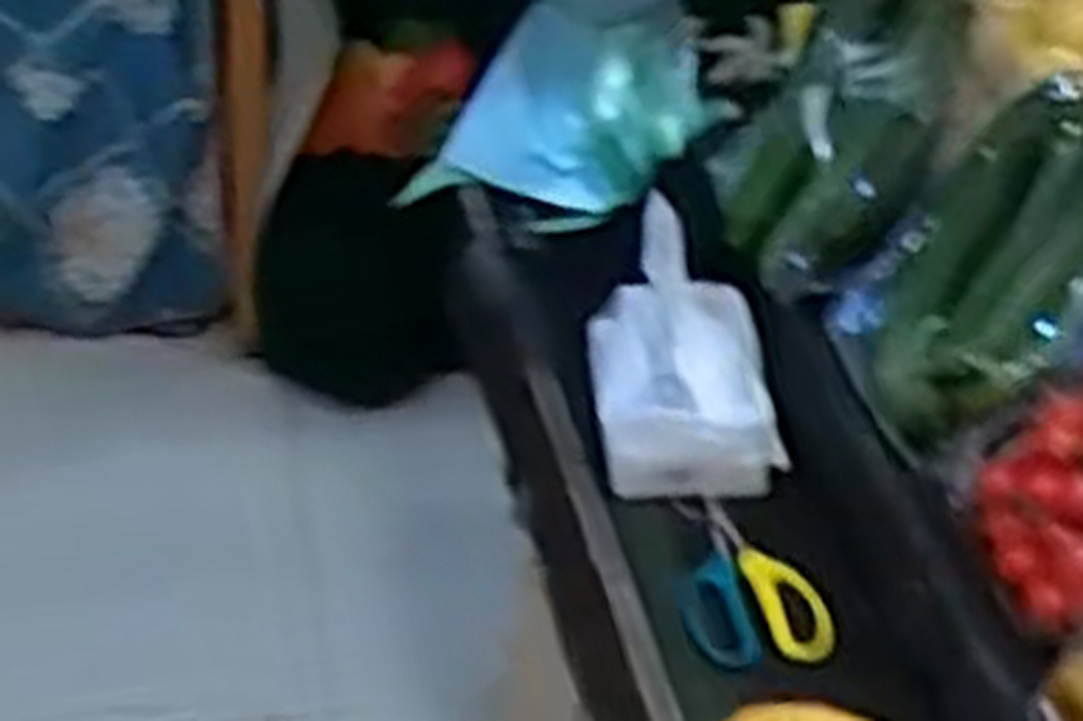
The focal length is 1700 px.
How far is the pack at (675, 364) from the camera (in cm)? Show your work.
Edges: (653, 192), (710, 501)
Physical size: about 19.3 cm
Apparent size = sqrt((710 - 653)^2 + (501 - 192)^2) = 314 px
Depth = focal length * physical size / apparent size = 1700 * 19.3 / 314 = 104.5 cm
